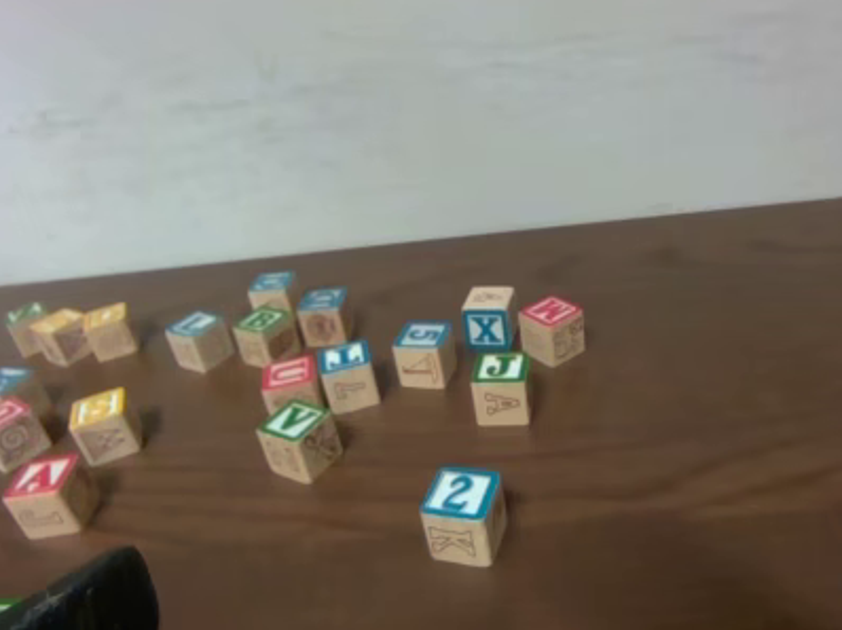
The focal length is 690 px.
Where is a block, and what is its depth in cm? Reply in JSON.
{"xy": [466, 502], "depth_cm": 29.8}
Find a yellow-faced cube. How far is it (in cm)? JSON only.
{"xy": [102, 421], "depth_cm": 39.3}
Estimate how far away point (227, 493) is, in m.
0.369
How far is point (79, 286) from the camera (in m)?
0.646
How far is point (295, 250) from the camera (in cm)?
64.0
